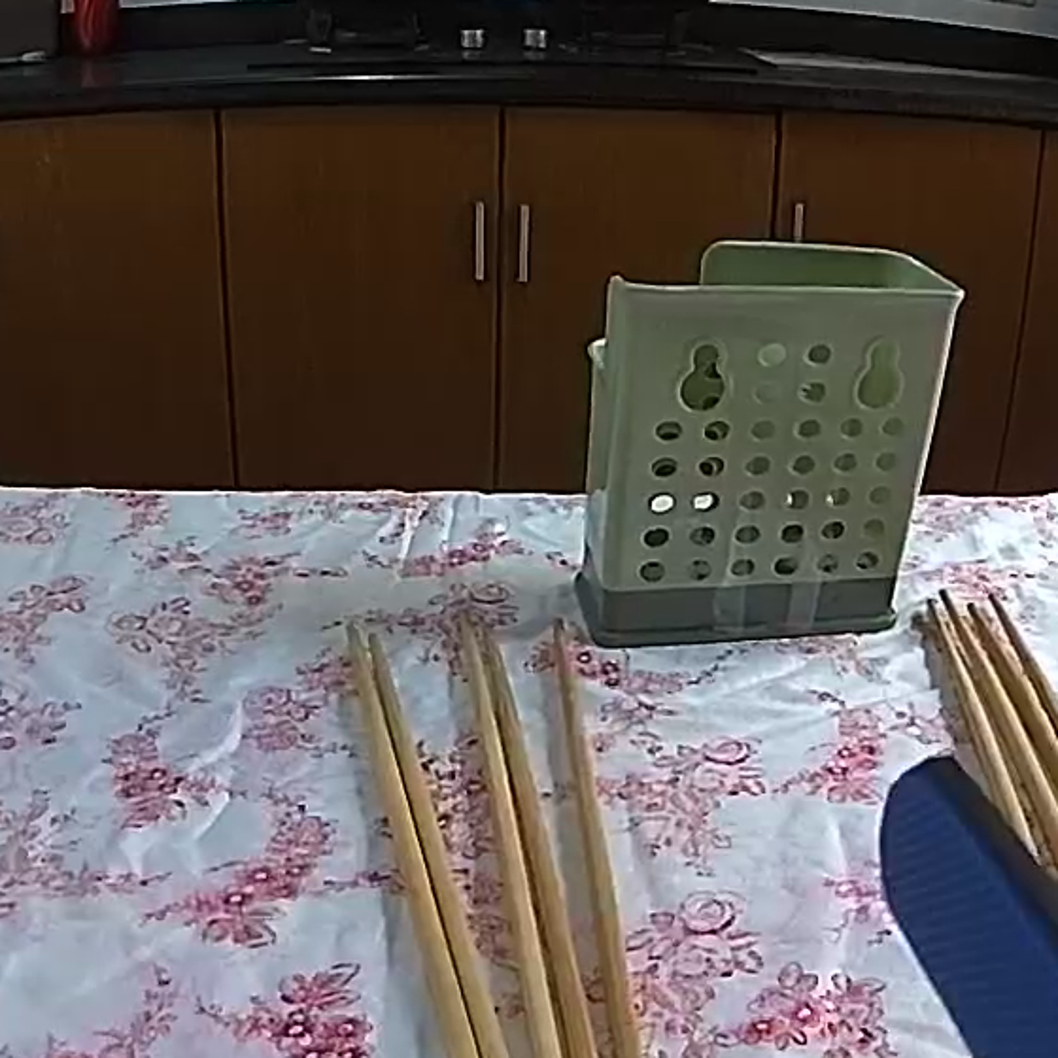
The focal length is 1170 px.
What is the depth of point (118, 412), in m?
1.623
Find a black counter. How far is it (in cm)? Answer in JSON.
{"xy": [416, 76], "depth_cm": 143.8}
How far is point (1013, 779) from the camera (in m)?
0.339
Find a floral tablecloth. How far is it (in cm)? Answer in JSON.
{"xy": [76, 737], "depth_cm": 37.3}
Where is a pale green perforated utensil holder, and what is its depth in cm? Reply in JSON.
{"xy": [766, 454], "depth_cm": 40.3}
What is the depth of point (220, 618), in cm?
44.8
